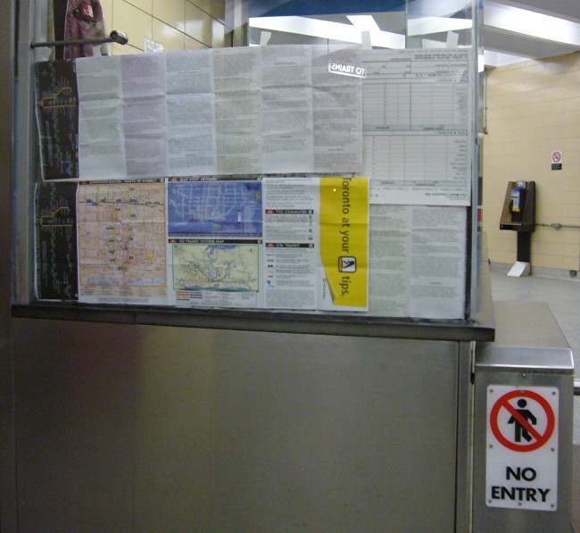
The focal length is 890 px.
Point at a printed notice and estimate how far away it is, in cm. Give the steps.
Position in the image: (200, 112)
Edges: (39, 118), (360, 110)
Size in the image = sqrt((360 - 39)**2 + (118 - 110)**2) = 321 px
Real size ~ 59.5 cm
Depth = focal length * real size / size in the image = 890 * 59.5 / 321 = 165.0 cm
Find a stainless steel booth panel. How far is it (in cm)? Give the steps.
Position in the image: (231, 429)
Edges: (17, 422), (456, 437)
Size in the image = sqrt((456 - 17)**2 + (437 - 422)**2) = 439 px
Real size ~ 80.9 cm
Depth = focal length * real size / size in the image = 890 * 80.9 / 439 = 164.0 cm
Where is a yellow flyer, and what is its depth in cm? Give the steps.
Position in the image: (345, 240)
Edges: (342, 178), (348, 306)
Size in the image = sqrt((348 - 342)**2 + (306 - 178)**2) = 128 px
Real size ~ 23.1 cm
Depth = focal length * real size / size in the image = 890 * 23.1 / 128 = 160.6 cm
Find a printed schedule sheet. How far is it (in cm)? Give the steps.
Position in the image: (418, 126)
Edges: (414, 51), (421, 203)
Size in the image = sqrt((421 - 414)**2 + (203 - 51)**2) = 152 px
Real size ~ 26.6 cm
Depth = focal length * real size / size in the image = 890 * 26.6 / 152 = 155.8 cm
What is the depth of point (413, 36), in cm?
165.2
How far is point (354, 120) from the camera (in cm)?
158.0
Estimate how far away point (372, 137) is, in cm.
157.7
